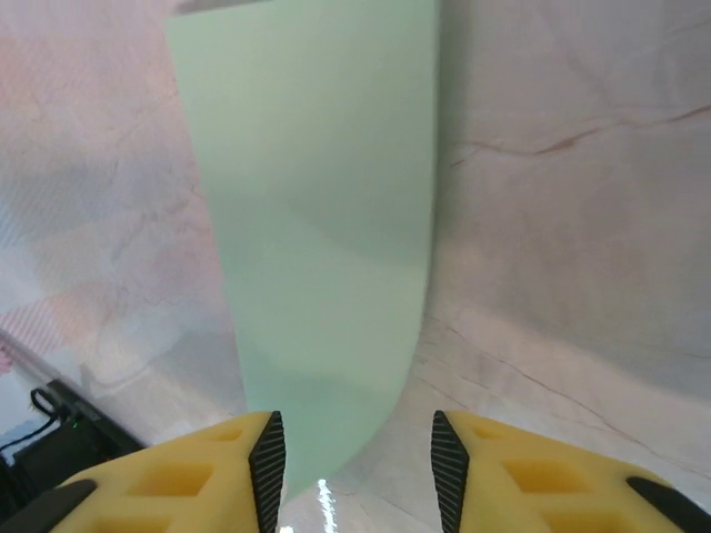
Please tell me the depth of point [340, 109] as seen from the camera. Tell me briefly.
Depth: 11.7 cm.
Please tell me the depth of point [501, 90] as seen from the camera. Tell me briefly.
Depth: 9.1 cm.
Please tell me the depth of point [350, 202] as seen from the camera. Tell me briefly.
Depth: 12.7 cm.
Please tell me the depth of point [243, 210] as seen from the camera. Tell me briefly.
Depth: 15.9 cm.
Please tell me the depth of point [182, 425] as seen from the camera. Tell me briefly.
Depth: 28.9 cm.
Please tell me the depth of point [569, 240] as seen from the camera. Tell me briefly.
Depth: 9.4 cm.
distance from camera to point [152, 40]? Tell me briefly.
Maybe 15.4 cm.
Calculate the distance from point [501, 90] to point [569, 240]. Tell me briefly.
Roughly 3.5 cm in a straight line.
